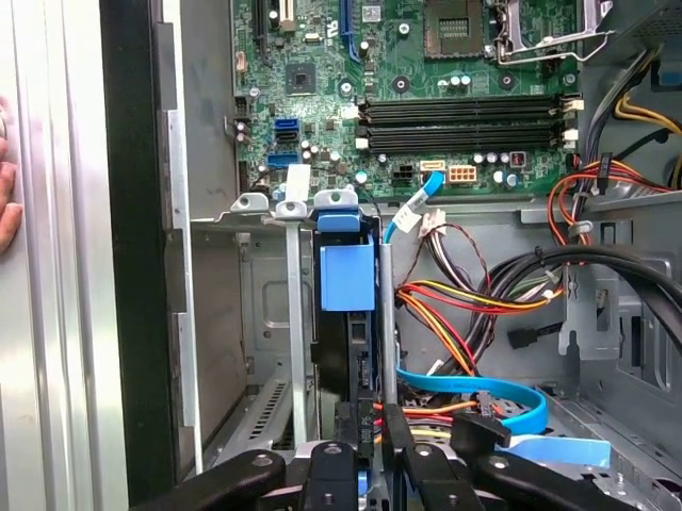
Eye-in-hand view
depth from camera for the metal drive cage at column 293, row 309
[A] 0.09 metres [B] 0.17 metres
[B] 0.17 metres
What is the true 3D distance from the point at column 331, row 31 to the disk at column 346, row 275?
[A] 0.35 metres [B] 0.57 metres [C] 0.22 metres [D] 0.92 metres
[C] 0.22 metres
I'd like the distance from the camera to the disk at column 346, row 275.
[A] 0.17 metres [B] 0.08 metres
[A] 0.17 metres
How far does the point at column 355, row 204 lie from the point of view of this shot?
[A] 0.29 metres [B] 0.16 metres
[B] 0.16 metres
From where this photo was taken, how far away is the point at column 356, row 64?
[A] 0.18 metres [B] 0.30 metres
[B] 0.30 metres
